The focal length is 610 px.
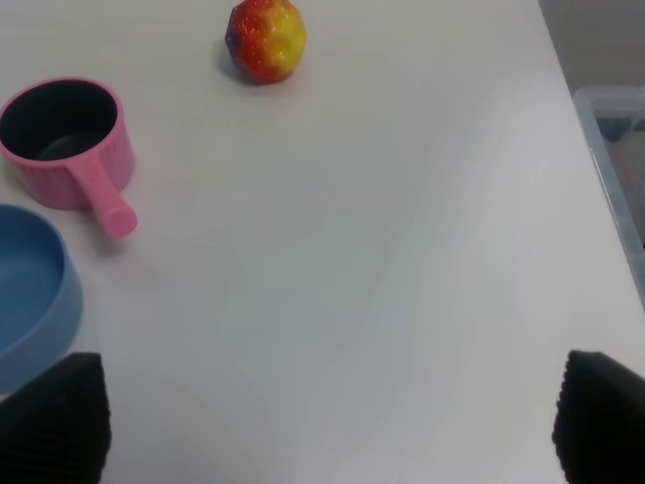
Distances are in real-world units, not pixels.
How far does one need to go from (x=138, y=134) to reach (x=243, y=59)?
10.6 cm

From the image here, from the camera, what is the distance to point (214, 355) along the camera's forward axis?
387 mm

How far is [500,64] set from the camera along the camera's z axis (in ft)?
1.84

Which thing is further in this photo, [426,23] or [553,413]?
[426,23]

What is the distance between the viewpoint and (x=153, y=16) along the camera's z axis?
1.934ft

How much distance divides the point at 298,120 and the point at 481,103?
0.524 feet

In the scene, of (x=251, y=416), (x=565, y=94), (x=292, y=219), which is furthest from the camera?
(x=565, y=94)

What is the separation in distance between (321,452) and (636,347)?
214mm

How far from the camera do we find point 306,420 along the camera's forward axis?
0.36m

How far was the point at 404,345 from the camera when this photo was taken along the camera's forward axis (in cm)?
39.3

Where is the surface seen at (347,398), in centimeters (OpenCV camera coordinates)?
(1.7, 9.4, 37.2)

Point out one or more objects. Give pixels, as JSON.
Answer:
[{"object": "clear bin", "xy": [615, 151]}]

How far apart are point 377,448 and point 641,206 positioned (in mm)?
448

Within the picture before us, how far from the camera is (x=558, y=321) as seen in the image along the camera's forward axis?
40.6 centimetres

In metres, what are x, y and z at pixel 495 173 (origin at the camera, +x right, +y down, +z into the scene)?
(0.139, -0.057, 0.482)

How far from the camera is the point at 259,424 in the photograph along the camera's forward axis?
1.188ft

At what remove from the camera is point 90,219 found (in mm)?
447

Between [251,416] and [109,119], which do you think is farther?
[109,119]
